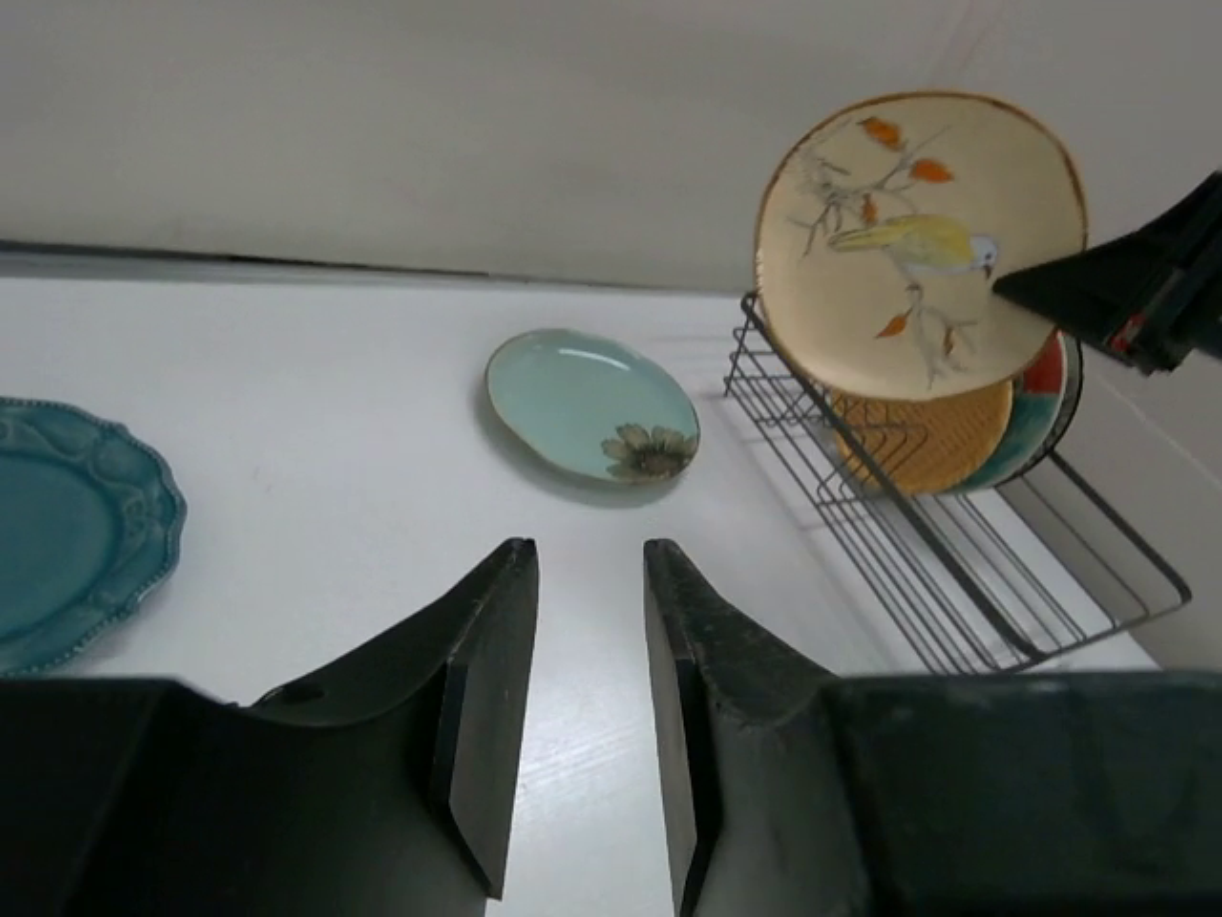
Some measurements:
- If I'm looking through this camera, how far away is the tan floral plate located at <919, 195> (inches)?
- 18.4 in.
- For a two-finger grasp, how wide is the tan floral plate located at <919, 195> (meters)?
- 0.190 m.
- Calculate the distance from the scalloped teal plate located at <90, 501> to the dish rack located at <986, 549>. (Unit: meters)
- 0.763 m.
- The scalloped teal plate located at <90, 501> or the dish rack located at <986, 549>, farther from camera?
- The dish rack.
